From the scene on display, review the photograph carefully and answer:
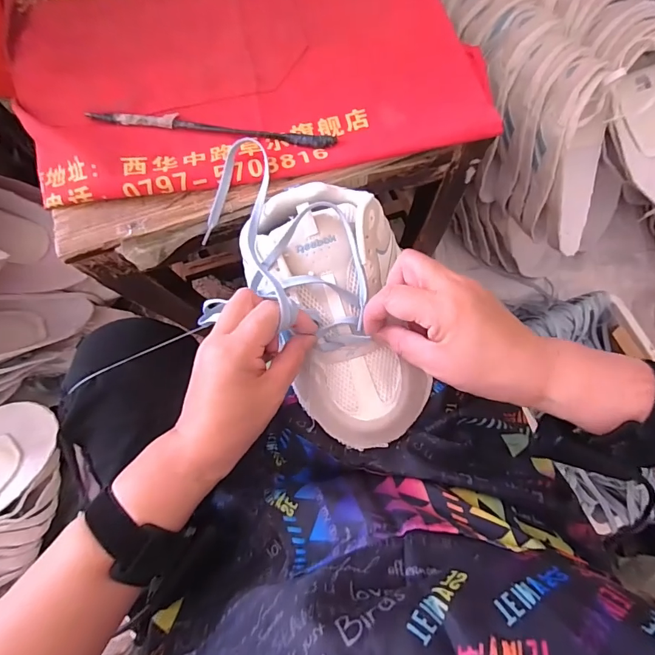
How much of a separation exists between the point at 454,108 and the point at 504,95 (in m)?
0.210

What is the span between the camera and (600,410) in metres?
0.256

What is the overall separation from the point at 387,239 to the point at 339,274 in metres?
0.060

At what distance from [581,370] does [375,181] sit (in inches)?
10.11

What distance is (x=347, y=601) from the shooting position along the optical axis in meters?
0.224

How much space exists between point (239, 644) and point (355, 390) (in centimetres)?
17.7

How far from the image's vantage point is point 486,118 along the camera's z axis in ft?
1.195

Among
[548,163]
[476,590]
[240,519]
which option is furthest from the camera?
[548,163]

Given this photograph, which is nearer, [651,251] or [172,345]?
[172,345]

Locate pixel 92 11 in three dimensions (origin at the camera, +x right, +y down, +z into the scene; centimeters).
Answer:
(-24.3, -32.7, 41.8)

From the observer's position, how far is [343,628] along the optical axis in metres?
0.197

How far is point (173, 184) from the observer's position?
36.8 cm

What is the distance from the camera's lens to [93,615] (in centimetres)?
26.0

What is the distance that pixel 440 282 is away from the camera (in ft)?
0.933

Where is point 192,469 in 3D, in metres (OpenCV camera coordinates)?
(-0.090, 0.094, 0.280)

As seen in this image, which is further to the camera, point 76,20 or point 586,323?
point 586,323

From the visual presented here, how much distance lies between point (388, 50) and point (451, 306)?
29.0cm

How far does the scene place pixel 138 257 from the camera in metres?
0.388

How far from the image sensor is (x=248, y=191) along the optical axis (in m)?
0.378

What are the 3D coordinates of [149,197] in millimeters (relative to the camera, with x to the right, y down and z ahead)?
(-164, -121, 377)

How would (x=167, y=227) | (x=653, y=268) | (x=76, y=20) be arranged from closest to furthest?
(x=167, y=227) → (x=76, y=20) → (x=653, y=268)

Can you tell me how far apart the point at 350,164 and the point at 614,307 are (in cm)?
52.8

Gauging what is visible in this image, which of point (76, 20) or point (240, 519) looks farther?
point (76, 20)
